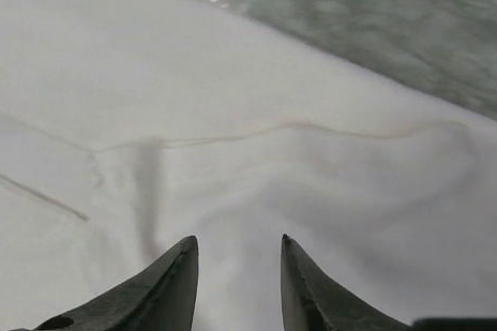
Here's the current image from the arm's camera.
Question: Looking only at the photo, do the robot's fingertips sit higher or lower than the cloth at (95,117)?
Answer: lower

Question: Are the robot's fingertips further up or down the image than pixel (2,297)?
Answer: up

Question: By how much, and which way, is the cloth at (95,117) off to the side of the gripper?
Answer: 76mm left

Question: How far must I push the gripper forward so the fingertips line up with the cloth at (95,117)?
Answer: 86mm

